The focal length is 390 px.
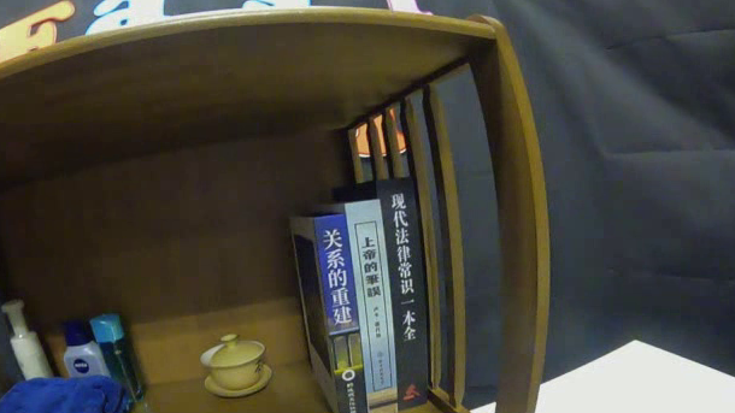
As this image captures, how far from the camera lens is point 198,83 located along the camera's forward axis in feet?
0.975

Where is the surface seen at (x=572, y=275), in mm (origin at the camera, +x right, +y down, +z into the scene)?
(630, 201, 1070)

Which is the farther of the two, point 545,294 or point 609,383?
point 609,383

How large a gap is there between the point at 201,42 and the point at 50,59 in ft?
0.331

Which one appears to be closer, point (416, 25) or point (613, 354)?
point (416, 25)

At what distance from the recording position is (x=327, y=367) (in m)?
0.394

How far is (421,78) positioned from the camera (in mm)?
373

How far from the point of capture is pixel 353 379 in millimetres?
362

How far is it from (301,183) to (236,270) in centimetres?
17.6

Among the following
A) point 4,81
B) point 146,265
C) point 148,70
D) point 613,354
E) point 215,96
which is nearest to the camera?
point 4,81

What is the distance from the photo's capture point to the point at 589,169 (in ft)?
3.438

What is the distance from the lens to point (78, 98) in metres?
0.246

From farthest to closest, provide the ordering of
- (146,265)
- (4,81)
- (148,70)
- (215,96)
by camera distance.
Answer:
(146,265) → (215,96) → (148,70) → (4,81)

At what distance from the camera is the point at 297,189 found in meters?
0.580

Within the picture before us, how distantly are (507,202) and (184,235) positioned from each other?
44.2cm

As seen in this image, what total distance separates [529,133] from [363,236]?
19.2cm

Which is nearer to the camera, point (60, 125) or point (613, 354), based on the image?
point (60, 125)

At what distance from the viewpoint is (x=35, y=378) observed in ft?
1.125

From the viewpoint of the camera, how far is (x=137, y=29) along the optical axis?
19.2cm

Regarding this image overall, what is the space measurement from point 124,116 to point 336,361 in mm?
349

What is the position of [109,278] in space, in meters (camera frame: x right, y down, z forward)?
(-0.376, 0.107, 0.480)

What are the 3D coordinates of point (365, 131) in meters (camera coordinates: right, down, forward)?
(0.000, -0.127, 0.573)

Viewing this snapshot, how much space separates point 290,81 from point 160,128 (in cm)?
17.3
